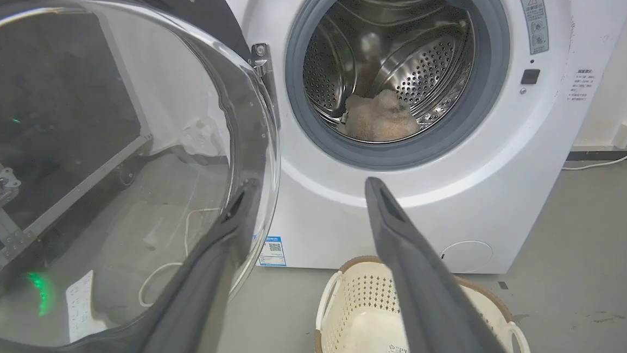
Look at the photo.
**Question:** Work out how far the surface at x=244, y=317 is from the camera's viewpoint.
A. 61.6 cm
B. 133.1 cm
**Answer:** A

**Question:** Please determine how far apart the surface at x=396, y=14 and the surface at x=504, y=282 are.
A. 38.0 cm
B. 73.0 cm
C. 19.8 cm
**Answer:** B

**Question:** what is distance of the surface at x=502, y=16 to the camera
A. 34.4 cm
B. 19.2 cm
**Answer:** A

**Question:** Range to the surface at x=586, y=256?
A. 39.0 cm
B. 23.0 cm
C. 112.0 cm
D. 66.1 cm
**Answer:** D

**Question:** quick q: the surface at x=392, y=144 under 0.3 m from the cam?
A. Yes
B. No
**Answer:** B

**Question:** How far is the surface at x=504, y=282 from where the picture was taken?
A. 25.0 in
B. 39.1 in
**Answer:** A

